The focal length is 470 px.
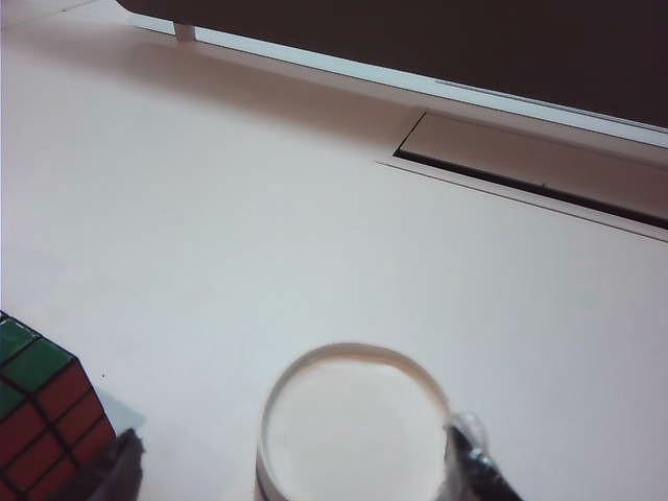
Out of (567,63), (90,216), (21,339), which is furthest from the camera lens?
(567,63)

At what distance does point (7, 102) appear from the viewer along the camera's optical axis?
1.418ft

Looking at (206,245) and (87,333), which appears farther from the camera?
(206,245)

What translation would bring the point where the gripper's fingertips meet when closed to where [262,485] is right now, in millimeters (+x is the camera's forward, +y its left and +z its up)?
(27, 11, -24)

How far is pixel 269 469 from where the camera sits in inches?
4.60

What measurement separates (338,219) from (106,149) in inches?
7.93

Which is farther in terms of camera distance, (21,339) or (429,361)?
(429,361)

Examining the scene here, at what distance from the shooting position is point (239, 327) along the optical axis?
0.257m

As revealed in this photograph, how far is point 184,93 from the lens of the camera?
0.468 metres

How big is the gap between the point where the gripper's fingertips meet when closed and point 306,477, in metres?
0.027

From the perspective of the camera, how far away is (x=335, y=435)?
0.125 metres

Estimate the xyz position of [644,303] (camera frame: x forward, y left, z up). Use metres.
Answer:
(0.287, -0.183, -0.033)

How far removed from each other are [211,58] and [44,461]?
46.8 centimetres

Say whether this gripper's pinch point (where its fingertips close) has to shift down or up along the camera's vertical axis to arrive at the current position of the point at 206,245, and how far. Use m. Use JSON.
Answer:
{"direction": "up", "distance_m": 0.039}

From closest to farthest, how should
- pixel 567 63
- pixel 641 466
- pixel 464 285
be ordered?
pixel 641 466, pixel 464 285, pixel 567 63

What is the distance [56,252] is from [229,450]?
0.174 m

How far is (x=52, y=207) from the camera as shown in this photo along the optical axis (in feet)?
1.065

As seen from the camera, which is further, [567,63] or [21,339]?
[567,63]

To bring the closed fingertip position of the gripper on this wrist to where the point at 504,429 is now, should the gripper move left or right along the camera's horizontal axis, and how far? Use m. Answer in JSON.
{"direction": "right", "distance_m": 0.085}

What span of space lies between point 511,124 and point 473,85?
0.174 ft

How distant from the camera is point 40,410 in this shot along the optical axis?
6.42 inches

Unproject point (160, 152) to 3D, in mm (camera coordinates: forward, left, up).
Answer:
(384, 145, 78)

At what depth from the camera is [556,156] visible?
16.31 inches

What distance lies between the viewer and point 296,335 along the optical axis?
25.5cm

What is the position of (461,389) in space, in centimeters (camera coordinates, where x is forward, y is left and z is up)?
(23.5, -6.0, -7.0)

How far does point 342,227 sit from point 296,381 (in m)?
0.197

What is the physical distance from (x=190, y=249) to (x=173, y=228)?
2.6 centimetres
